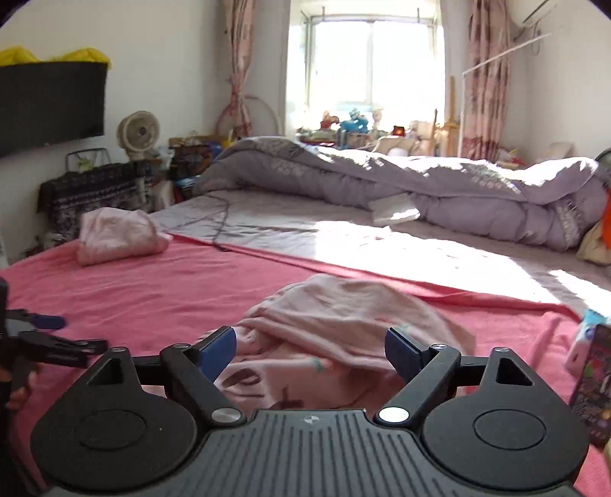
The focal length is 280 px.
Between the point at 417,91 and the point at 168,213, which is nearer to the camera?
the point at 168,213

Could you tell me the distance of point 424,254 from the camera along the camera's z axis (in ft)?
2.10

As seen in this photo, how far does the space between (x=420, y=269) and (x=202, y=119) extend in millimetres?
2587

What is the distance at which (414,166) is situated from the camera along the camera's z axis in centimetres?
95.5

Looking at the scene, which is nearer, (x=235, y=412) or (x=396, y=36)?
(x=235, y=412)

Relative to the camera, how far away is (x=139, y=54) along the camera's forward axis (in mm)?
1386

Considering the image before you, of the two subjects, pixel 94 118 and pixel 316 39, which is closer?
pixel 94 118

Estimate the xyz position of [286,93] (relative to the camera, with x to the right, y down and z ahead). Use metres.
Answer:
(-0.233, -1.566, 2.289)

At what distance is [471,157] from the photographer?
5.977 feet

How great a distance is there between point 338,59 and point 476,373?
3.44 m

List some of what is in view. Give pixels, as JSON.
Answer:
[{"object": "crumpled pink garment", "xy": [343, 337]}]

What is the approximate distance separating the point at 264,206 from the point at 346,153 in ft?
1.30

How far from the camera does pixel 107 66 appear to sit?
43.77 inches

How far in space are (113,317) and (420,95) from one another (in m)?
3.13

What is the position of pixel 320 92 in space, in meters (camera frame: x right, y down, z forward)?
(0.097, -1.945, 2.834)

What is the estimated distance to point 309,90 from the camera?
2845 millimetres

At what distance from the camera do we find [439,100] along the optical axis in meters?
2.02

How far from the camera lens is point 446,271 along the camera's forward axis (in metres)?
0.57
